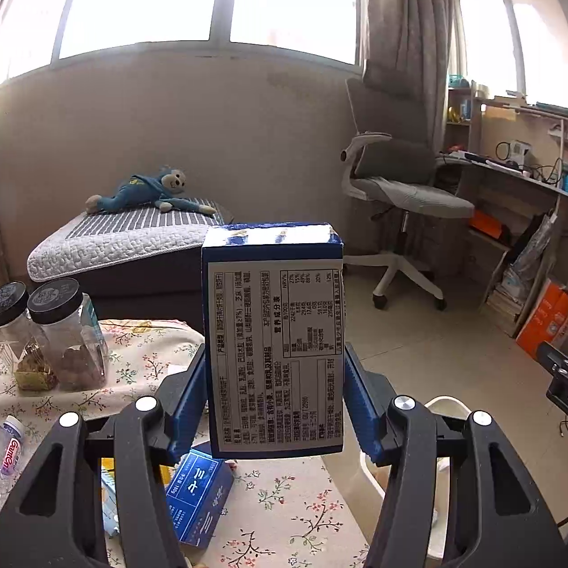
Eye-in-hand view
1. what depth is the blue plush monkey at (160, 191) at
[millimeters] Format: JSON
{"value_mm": 841}
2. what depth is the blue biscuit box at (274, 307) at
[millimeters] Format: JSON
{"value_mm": 104}
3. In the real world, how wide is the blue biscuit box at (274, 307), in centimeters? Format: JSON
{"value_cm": 5.3}
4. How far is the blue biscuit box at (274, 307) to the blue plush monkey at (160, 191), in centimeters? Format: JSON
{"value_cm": 89.2}
